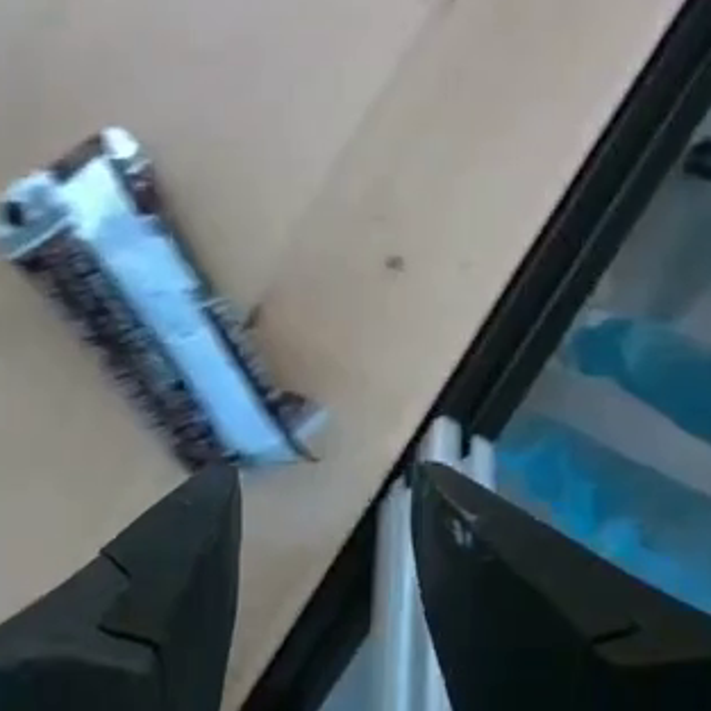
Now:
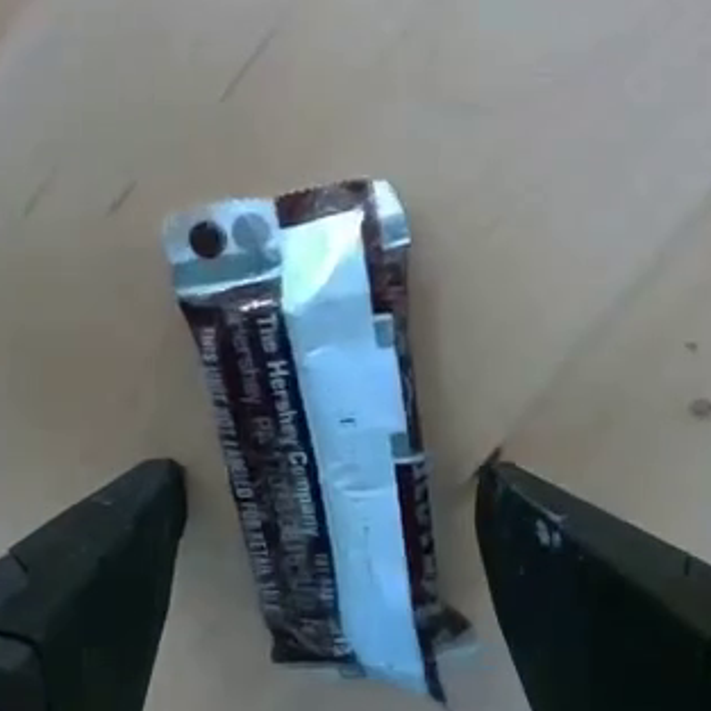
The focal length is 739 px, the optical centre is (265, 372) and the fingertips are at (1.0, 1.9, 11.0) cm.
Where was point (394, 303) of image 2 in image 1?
[152, 205]
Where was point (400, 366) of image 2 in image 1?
[175, 243]
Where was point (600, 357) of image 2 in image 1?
[317, 231]
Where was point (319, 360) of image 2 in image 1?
[119, 262]
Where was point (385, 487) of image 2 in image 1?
[201, 329]
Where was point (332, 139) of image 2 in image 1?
[86, 97]
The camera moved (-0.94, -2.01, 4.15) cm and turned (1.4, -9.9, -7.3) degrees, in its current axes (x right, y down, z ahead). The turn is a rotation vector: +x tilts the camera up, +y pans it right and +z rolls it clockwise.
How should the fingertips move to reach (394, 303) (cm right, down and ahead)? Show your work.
In image 1: (152, 205)
Lens distortion: small
Corrected for the turn = (152, 205) rotated by (-1.4, 9.9, 7.3) degrees = (301, 221)
Parallax in x = 301 - 394 = -93 px
Pixels from centre = 301 - 265 = 36 px
Depth = (focal length * move right - pixels from centre * move ahead) / parallax = (739 * (-0.94) - 36 * 4.15) / (-93) = (-694.66 - 149.4) / (-93) = -844.06 / (-93) = 9.1 cm
Right of the camera = (x - centre x) * depth / focal length = (394 - 265) * 9.1 / 739 = 1.6 cm
Down from the camera = (y - centre y) * depth / focal length = (303 - 372) * 9.1 / 739 = -0.8 cm
Offset = (right, down, depth) - fingertips = (1.6, -0.8, 9.1) - (1.0, 1.9, 11.0) = (0.6, -2.7, -1.9) cm
Between the fingers? no
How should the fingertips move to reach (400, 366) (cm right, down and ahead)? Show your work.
In image 1: (175, 243)
Lens distortion: small
Corrected for the turn = (175, 243) rotated by (-1.4, 9.9, 7.3) degrees = (319, 260)
Parallax in y = 260 - 366 = -106 px
Pixels from centre = 260 - 372 = -112 px
Depth = (focal length * move down - pixels from centre * move ahead) / parallax = (739 * (-2.01) - (-112) * 4.15) / (-106) = (-1485.39 - (-464.8)) / (-106) = -1020.59 / (-106) = 9.6 cm
Right of the camera = (x - centre x) * depth / focal length = (400 - 265) * 9.6 / 739 = 1.8 cm
Down from the camera = (y - centre y) * depth / focal length = (366 - 372) * 9.6 / 739 = -0.1 cm
Offset = (right, down, depth) - fingertips = (1.8, -0.1, 9.6) - (1.0, 1.9, 11.0) = (0.8, -2.0, -1.4) cm
Between the fingers? no
